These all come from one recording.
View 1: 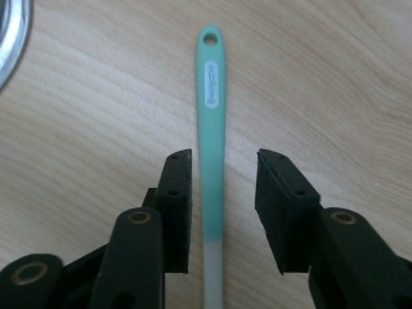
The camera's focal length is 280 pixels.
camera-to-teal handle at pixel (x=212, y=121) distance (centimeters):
14.2
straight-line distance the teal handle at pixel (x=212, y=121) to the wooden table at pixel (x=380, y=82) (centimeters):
9.4
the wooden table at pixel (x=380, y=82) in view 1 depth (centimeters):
15.2
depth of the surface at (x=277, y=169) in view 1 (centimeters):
8.8
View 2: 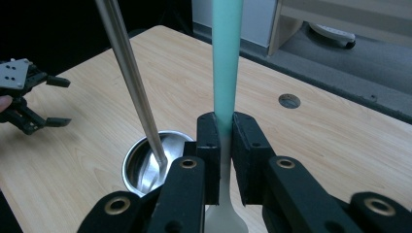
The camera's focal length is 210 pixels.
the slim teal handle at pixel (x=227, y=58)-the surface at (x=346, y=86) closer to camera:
slim teal handle at pixel (x=227, y=58)
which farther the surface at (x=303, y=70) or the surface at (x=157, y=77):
surface at (x=303, y=70)
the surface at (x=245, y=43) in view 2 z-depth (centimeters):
169.6
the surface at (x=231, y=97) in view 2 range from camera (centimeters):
9.3
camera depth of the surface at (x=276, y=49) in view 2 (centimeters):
168.6
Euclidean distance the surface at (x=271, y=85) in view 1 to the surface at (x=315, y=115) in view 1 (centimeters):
2.9
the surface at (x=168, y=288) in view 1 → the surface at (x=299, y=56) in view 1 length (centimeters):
13.9
